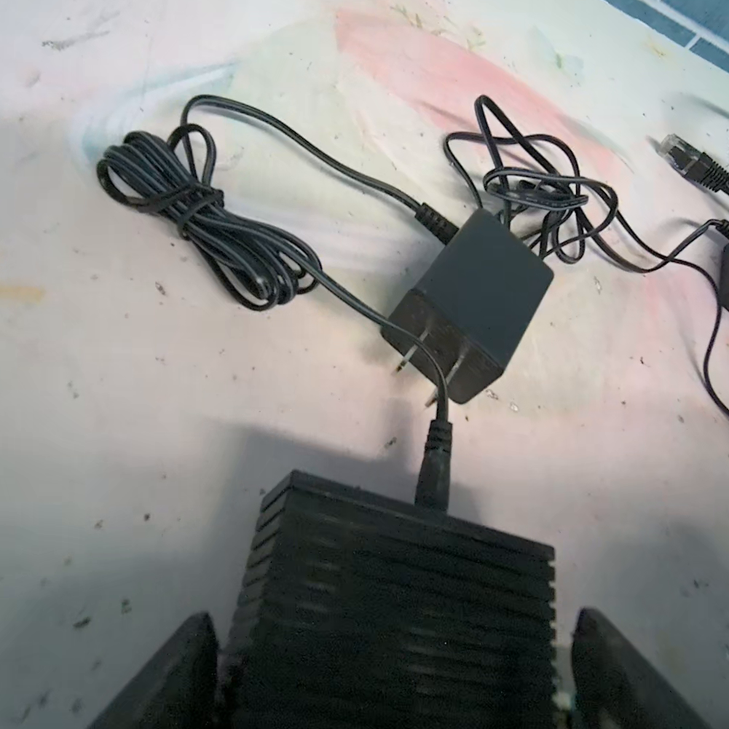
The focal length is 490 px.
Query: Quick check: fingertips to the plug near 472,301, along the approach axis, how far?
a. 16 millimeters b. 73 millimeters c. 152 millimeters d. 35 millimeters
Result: b.
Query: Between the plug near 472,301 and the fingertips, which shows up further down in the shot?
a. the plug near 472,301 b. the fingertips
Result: b.
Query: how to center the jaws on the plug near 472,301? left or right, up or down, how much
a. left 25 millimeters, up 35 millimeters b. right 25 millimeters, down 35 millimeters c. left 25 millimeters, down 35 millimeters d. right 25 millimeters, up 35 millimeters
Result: d.
